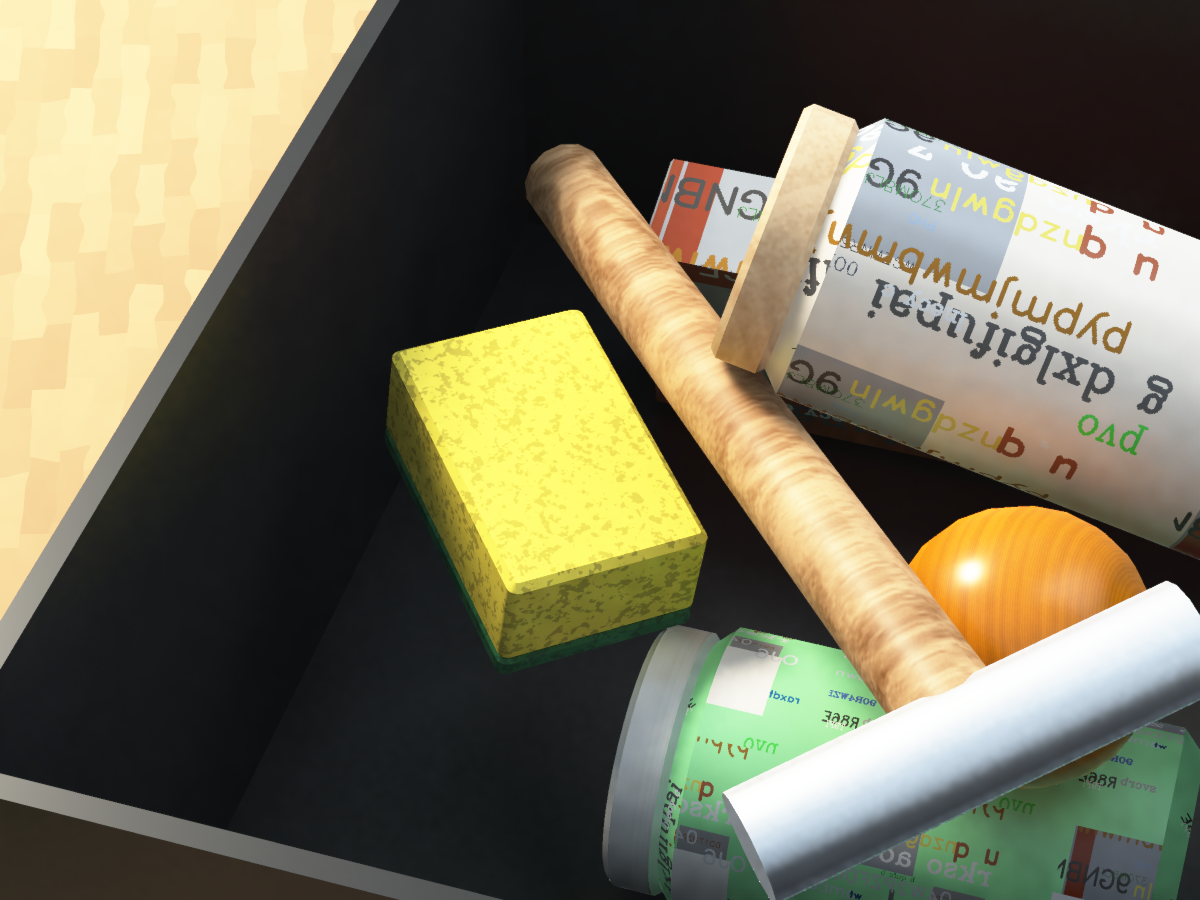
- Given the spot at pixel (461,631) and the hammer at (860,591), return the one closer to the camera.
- The hammer at (860,591) is closer to the camera.
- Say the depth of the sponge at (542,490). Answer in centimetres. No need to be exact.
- Roughly 73 cm.
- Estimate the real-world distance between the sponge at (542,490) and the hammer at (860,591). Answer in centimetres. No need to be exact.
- approx 11 cm
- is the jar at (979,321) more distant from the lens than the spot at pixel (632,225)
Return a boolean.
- false
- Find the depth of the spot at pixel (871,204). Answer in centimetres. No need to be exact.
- Maybe 69 cm.
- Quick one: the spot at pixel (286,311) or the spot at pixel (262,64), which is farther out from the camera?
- The farther one is the spot at pixel (262,64).
